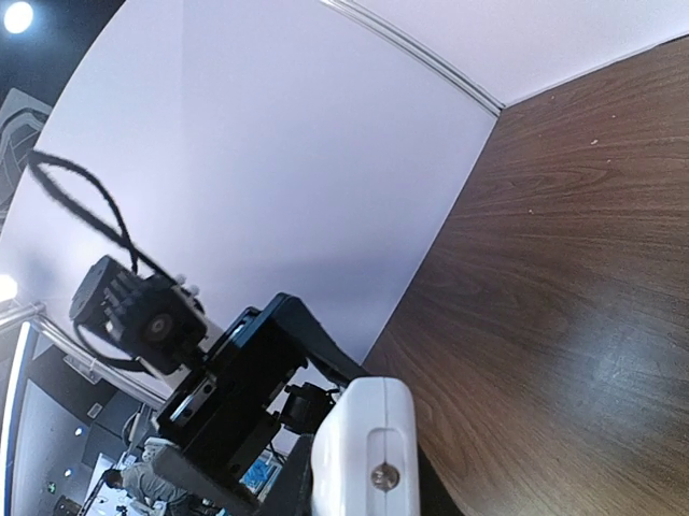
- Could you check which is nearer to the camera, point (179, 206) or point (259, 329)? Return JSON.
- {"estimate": "point (259, 329)"}
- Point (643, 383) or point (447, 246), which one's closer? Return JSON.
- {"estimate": "point (643, 383)"}
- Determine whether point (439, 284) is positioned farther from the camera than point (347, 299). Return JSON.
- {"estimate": false}
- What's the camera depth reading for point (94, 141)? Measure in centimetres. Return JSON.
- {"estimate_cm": 65.7}
